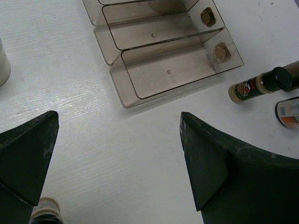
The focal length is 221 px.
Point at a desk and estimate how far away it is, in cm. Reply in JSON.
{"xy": [90, 123], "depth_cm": 34.0}
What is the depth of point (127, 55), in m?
0.35
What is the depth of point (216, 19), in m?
0.42
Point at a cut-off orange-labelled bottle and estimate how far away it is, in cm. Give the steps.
Position in the image: (294, 112)
Endpoints: (291, 98), (297, 125)
Size in pixels = √((297 - 291)² + (125 - 98)²) = 28 px
Physical size ≈ 5.9 cm
Depth = focal length · physical size / size in pixels = 221 · 5.9 / 28 = 46.6 cm
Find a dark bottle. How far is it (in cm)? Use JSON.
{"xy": [258, 84], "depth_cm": 39.2}
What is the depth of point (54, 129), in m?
0.14
